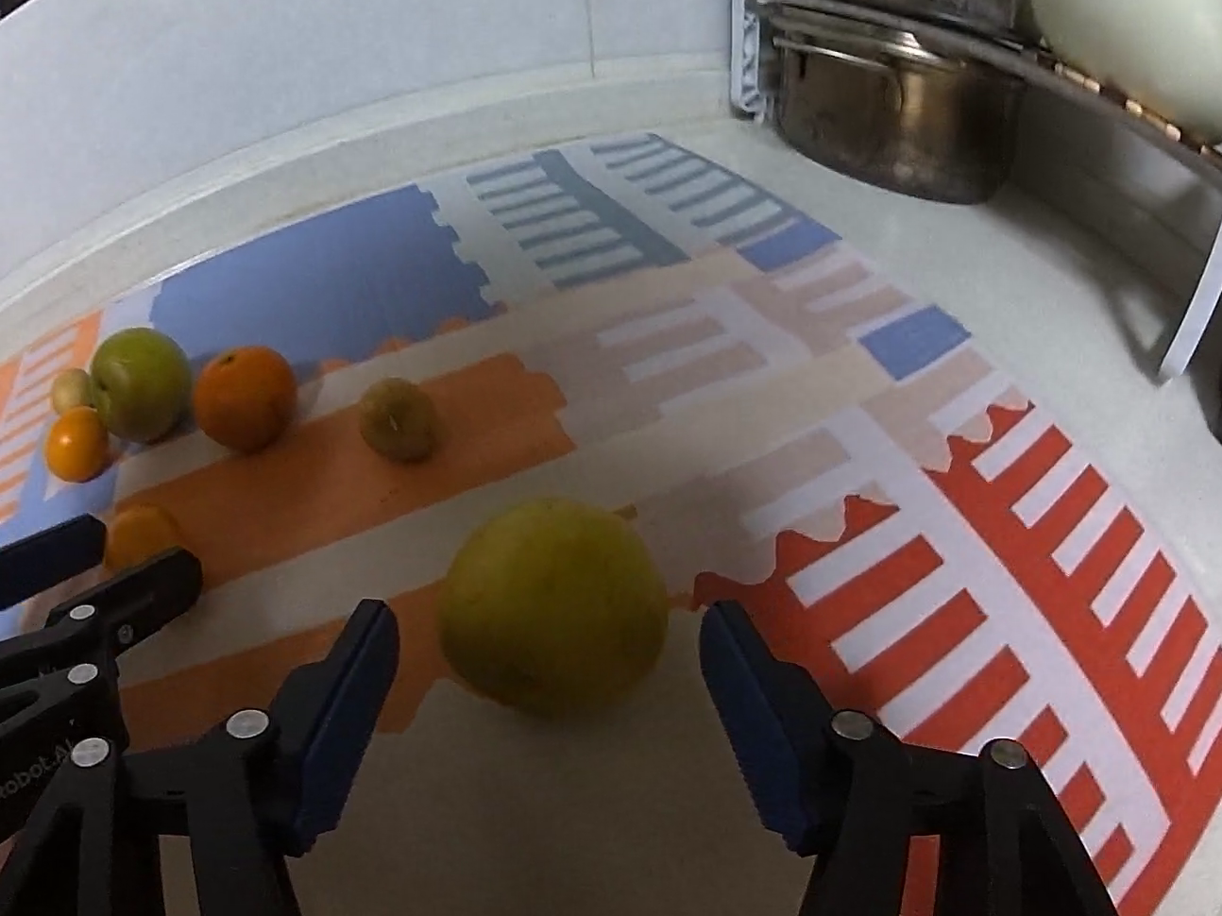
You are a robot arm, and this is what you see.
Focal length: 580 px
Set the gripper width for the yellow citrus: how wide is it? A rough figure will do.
About 0.05 m.
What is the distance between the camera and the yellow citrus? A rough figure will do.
About 0.11 m.
